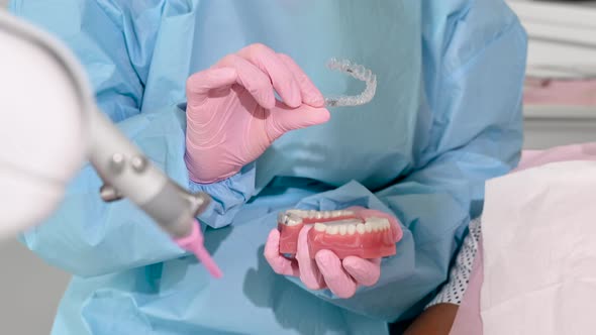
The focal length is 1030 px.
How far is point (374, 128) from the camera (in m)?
0.96
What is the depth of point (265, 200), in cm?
98.3
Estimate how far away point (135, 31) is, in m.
0.90
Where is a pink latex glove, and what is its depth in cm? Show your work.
Position in the image: (245, 110)
Edge pixels: (185, 155), (300, 69)
Size in pixels = √((300 - 185)² + (155 - 69)²) = 144 px
Actual size ≈ 11.4 cm
Depth = focal length × actual size / size in pixels = 1030 × 11.4 / 144 = 81.5 cm
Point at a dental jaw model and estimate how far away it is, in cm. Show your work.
Position in the image: (340, 232)
Edge pixels: (278, 228), (401, 235)
Size in pixels = √((401 - 278)² + (235 - 228)²) = 123 px
Actual size ≈ 10.0 cm
Depth = focal length × actual size / size in pixels = 1030 × 10.0 / 123 = 83.7 cm
